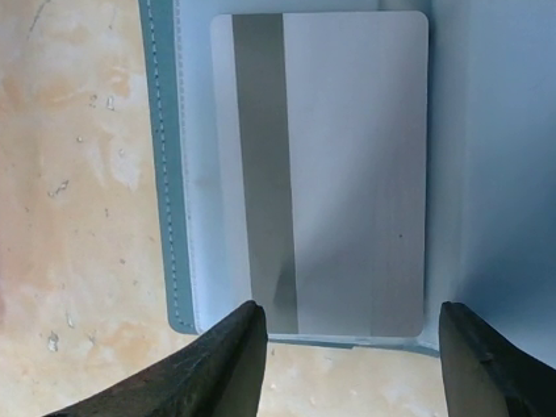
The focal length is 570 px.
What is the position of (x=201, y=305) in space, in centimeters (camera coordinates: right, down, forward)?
(-2.1, 2.8, 16.6)

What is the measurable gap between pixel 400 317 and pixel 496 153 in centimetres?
4.9

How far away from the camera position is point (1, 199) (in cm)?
22.9

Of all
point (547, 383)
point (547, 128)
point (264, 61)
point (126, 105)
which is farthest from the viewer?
point (126, 105)

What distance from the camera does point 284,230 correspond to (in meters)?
0.149

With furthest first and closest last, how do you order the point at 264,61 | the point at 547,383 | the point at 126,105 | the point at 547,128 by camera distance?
the point at 126,105, the point at 264,61, the point at 547,128, the point at 547,383

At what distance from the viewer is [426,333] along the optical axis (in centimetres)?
14.8

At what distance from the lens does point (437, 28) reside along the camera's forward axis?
0.130 meters

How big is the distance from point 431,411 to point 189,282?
0.082 m

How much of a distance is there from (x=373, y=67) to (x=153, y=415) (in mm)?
90

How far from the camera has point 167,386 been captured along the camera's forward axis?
0.092 metres

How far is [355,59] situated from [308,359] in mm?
97

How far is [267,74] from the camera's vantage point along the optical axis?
142 millimetres

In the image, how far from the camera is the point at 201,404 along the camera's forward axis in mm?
92

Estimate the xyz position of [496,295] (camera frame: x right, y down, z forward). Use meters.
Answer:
(0.054, 0.022, 0.135)

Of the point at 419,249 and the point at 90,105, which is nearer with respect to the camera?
the point at 419,249

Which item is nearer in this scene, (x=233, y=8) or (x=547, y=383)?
(x=547, y=383)

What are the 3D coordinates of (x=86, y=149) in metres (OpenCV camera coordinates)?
(-0.063, -0.020, 0.204)

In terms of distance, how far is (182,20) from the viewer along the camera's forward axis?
14.8 centimetres

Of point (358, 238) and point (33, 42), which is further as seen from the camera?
point (33, 42)

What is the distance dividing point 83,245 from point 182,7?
4.06 inches

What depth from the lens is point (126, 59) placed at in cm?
18.8
